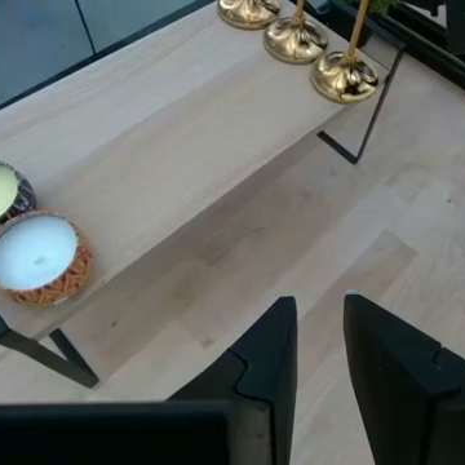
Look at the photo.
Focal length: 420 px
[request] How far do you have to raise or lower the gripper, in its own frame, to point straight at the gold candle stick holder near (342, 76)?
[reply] For the arm to point straight at the gold candle stick holder near (342, 76), its up/down shift in the gripper's frame is 6.3 cm up.
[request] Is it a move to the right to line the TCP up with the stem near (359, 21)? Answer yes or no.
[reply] yes
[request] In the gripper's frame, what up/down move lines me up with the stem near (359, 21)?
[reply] The gripper's vertical error to the stem near (359, 21), expressed in its own frame, is 11.2 cm up.
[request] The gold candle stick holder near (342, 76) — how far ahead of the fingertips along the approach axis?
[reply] For the fingertips to be even with the gold candle stick holder near (342, 76), the arm must advance 33.2 cm.
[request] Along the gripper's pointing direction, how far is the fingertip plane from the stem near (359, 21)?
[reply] Moving straight along its axis, the tool tip reaches the level of the stem near (359, 21) after 33.7 cm.
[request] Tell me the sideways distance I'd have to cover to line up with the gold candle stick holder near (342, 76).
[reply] The left-right offset of the gold candle stick holder near (342, 76) with respect to the end effector is 5.0 cm to the right.
